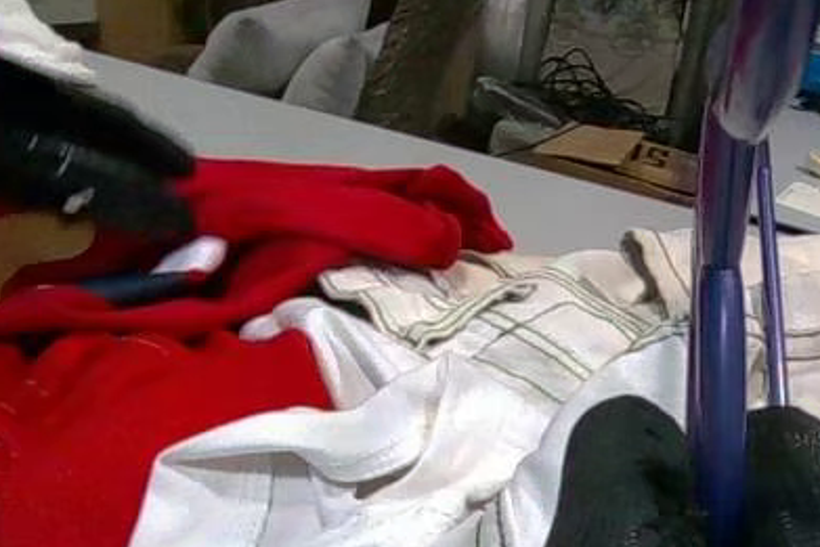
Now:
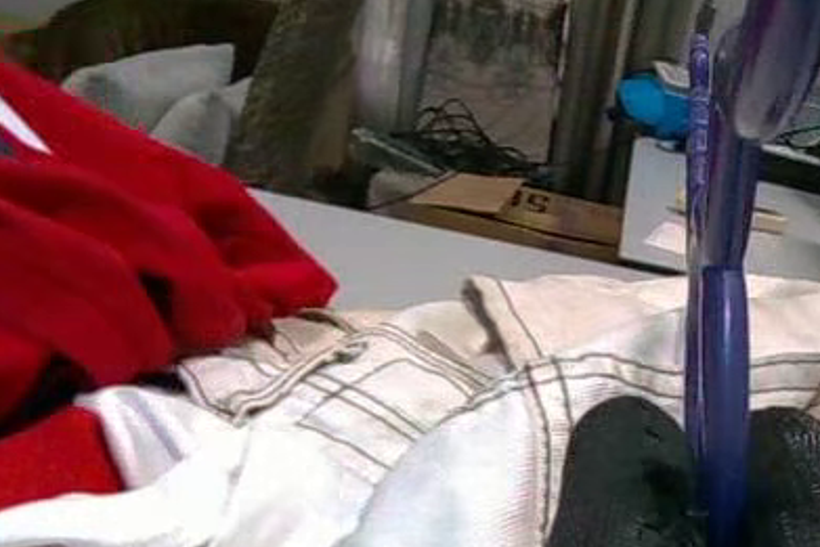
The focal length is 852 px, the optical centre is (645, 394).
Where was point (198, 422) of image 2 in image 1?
[387, 348]
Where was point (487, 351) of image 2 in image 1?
[643, 300]
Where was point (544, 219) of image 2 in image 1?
[662, 173]
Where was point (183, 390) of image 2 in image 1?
[367, 317]
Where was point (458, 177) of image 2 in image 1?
[580, 128]
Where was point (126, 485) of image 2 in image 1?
[335, 403]
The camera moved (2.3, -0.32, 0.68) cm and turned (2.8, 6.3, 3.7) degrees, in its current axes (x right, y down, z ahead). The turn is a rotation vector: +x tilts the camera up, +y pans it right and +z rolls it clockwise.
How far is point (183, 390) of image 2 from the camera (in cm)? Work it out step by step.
Match in image 1: (367, 317)
Lens distortion: small
Without the rotation = (367, 317) rotated by (-2.8, -6.3, -3.7) degrees = (257, 378)
Disparity in x = 257 - 183 = 74 px
Pixels from centre = 257 - 645 = -388 px
Depth = (focal length * move right - pixels from centre * move ahead) / disparity = (852 * 2.3 - (-388) * 0.68) / 74 = (1959.6 - (-263.84)) / 74 = 2223.44 / 74 = 30.0 cm
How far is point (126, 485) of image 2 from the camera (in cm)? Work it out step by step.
Match in image 1: (335, 403)
Lens distortion: small
Without the rotation = (335, 403) rotated by (-2.8, -6.3, -3.7) degrees = (226, 470)
Disparity in x = 226 - 126 = 100 px
Pixels from centre = 226 - 645 = -419 px
Depth = (focal length * move right - pixels from centre * move ahead) / disparity = (852 * 2.3 - (-419) * 0.68) / 100 = (1959.6 - (-284.92)) / 100 = 2244.52 / 100 = 22.4 cm
